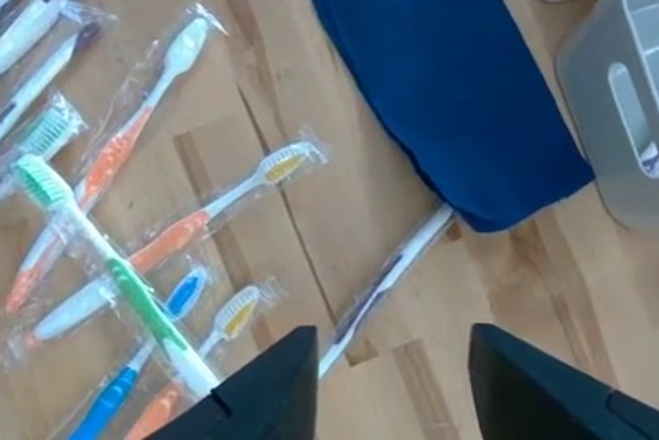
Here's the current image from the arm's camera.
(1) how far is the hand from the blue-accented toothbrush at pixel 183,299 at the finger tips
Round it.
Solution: 20 cm.
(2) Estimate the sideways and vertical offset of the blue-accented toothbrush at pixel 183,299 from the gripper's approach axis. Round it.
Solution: Left by 10 cm, down by 6 cm.
